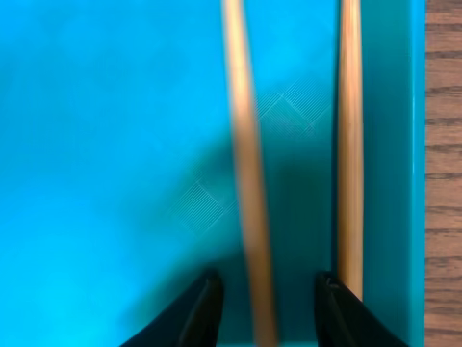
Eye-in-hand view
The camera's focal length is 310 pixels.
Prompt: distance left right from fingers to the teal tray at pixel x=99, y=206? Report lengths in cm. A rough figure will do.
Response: Close to 5 centimeters to the left.

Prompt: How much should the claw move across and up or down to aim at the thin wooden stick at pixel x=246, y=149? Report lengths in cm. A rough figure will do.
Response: 1 centimeter to the left and 4 centimeters up to line up with the thin wooden stick at pixel x=246, y=149.

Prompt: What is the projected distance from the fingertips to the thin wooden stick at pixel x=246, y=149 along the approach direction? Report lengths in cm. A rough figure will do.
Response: 2 centimeters forward.

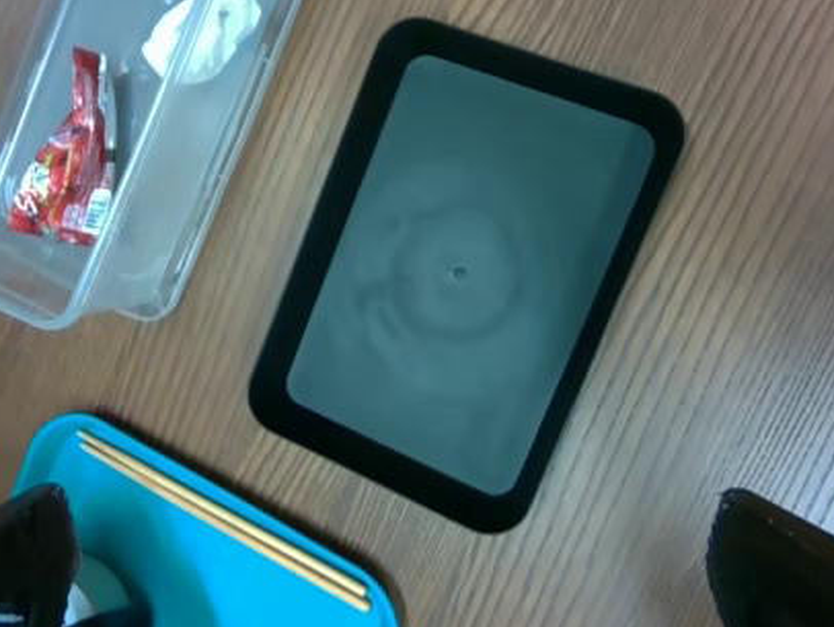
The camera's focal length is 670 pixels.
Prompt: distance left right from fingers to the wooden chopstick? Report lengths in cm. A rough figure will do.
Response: Close to 10 centimeters to the left.

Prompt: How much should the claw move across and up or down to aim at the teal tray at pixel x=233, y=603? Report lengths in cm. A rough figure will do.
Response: 11 centimeters to the left and 33 centimeters down to line up with the teal tray.

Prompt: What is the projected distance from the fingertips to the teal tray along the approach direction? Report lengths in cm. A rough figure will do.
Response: 26 centimeters forward.

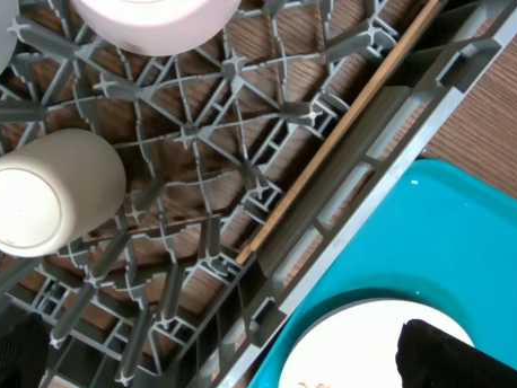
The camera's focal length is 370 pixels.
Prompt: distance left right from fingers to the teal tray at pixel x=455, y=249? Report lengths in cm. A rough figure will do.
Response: Close to 21 centimeters to the right.

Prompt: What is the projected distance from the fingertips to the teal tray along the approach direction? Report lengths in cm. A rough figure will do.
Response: 21 centimeters forward.

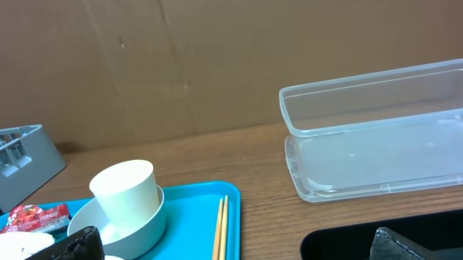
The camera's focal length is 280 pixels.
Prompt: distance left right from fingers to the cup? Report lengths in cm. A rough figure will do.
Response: Close to 14 centimeters to the left.

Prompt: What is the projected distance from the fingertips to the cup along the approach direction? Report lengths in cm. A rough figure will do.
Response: 21 centimeters forward.

